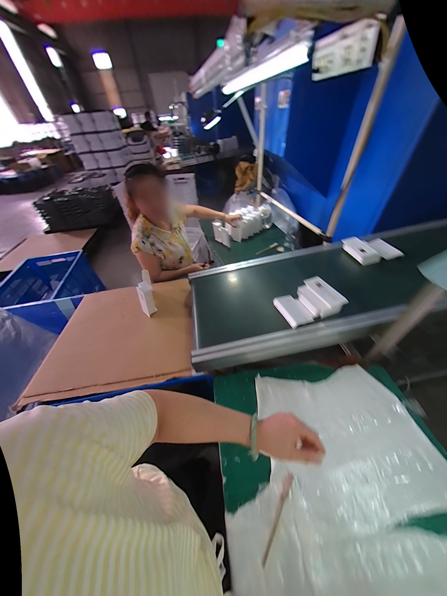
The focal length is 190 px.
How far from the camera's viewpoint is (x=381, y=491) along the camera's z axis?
1.491 feet

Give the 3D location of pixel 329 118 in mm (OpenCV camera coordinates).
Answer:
(622, -1057, 1112)

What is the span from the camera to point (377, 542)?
0.407 meters

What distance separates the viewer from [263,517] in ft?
1.439

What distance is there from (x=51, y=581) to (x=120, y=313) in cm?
85.3

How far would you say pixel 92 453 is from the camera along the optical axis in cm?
19.5

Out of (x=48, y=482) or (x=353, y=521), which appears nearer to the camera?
(x=48, y=482)

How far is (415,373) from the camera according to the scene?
1.084 metres

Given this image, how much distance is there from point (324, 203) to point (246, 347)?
145.1 centimetres

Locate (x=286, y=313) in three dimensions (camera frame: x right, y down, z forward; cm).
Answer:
(22.1, 5.4, 66.5)

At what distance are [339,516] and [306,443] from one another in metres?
0.250

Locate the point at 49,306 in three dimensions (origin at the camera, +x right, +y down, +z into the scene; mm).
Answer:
(-1013, 48, 1101)

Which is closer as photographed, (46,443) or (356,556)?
(46,443)

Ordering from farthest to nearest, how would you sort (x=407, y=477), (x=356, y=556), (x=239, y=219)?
(x=239, y=219) > (x=407, y=477) > (x=356, y=556)

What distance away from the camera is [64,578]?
141mm

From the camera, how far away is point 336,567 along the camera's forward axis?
38.7cm

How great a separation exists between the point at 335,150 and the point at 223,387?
5.292ft

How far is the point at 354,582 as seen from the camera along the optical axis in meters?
0.373

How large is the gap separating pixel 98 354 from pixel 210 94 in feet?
5.229

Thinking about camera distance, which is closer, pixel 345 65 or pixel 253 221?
pixel 345 65

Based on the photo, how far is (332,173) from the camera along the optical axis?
131.8cm

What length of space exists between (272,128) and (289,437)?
1.829 m

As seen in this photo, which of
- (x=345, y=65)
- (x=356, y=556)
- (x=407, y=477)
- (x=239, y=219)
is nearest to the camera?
(x=356, y=556)
